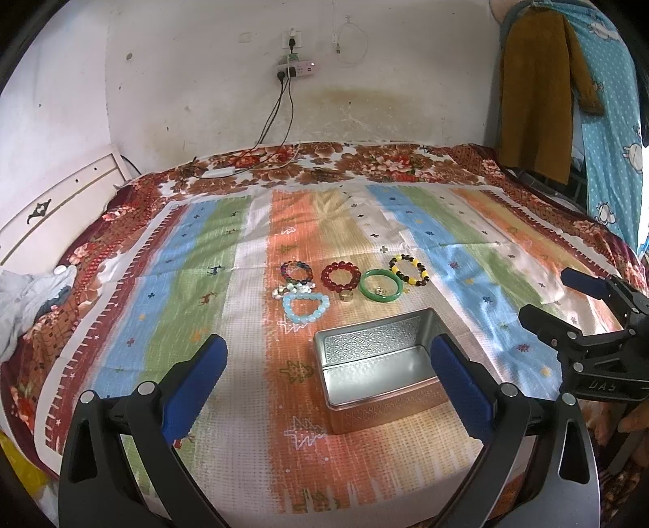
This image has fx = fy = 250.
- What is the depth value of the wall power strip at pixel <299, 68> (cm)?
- 81.4 centimeters
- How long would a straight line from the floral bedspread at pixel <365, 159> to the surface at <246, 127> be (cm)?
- 56.2 centimeters
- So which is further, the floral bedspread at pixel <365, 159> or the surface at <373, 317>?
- the floral bedspread at pixel <365, 159>
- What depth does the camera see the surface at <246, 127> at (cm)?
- 96.7 centimeters
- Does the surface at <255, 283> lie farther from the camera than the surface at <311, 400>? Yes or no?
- yes
